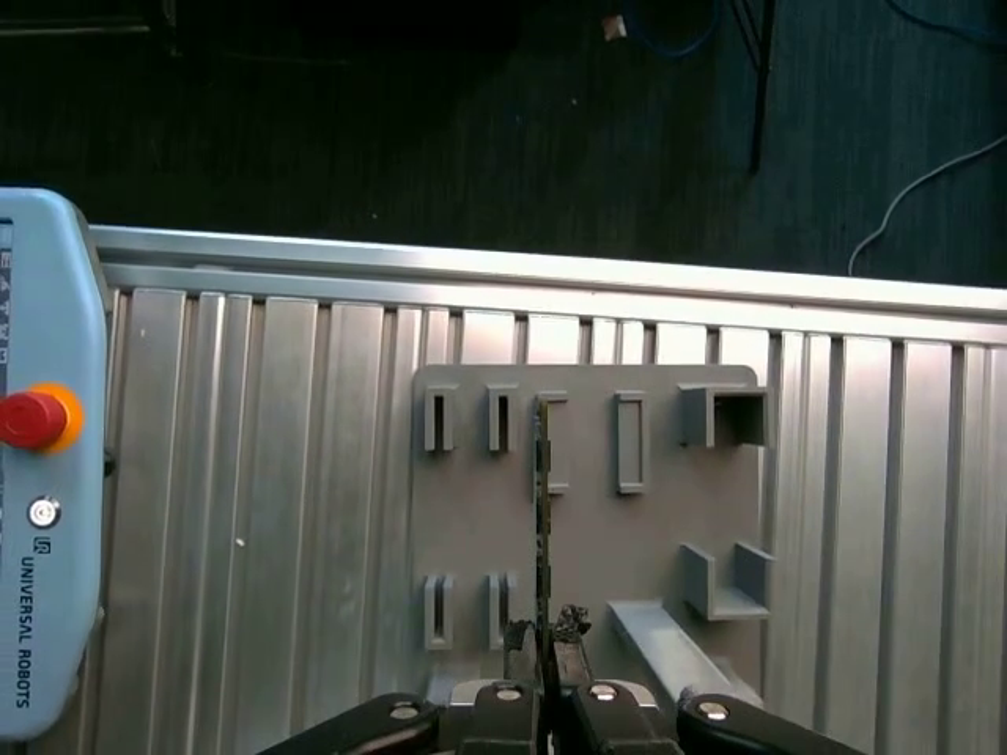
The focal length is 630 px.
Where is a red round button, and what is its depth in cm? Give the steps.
Pixel: (33, 417)
Edge pixels: (34, 392), (34, 449)
Span in the image = 449 − 392 = 57 px
Physical span ≈ 2.8 cm
Depth = focal length × physical span / span in the image = 630 × 2.8 / 57 = 30.9 cm
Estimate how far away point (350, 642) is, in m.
0.367
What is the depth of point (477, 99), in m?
1.146
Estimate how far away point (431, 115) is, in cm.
114.1
